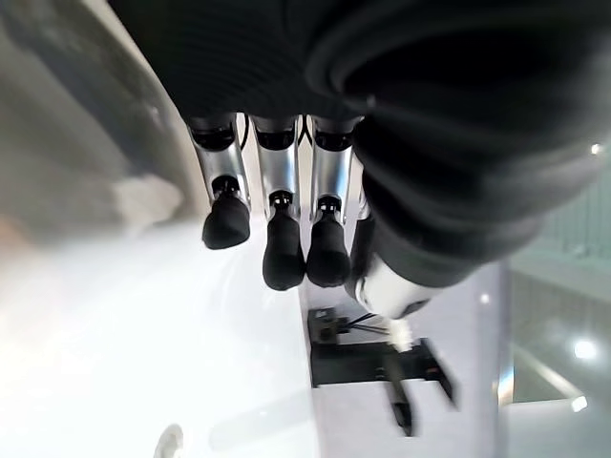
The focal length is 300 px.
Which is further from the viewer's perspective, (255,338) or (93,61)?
(255,338)

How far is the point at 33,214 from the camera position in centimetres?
10.8

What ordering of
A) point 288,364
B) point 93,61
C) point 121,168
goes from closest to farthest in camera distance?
point 93,61, point 121,168, point 288,364

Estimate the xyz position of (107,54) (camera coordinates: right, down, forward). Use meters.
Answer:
(-0.080, -0.076, 0.115)

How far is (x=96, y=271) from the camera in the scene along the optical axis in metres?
0.143

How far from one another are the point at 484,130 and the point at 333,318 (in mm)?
421

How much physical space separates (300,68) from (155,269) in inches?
6.91

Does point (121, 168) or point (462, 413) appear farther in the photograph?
point (462, 413)

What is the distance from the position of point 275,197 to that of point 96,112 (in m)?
0.083

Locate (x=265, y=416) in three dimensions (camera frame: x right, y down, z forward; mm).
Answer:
(-61, 220, 390)

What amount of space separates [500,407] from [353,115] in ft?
2.006

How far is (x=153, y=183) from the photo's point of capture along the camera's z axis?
0.161 m

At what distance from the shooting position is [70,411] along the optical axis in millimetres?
151

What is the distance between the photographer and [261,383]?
1.247 ft

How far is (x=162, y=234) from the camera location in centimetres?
18.5

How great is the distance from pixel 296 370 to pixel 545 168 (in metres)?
0.389

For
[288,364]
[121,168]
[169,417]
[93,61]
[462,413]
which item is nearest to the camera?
[93,61]

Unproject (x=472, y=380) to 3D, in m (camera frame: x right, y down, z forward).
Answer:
(0.267, 0.222, 0.501)

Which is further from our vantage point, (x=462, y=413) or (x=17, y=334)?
(x=462, y=413)

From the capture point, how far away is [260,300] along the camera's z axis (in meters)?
0.360

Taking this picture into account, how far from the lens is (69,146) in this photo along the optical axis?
113 millimetres

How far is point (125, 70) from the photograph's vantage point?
0.125m

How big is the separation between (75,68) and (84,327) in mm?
114
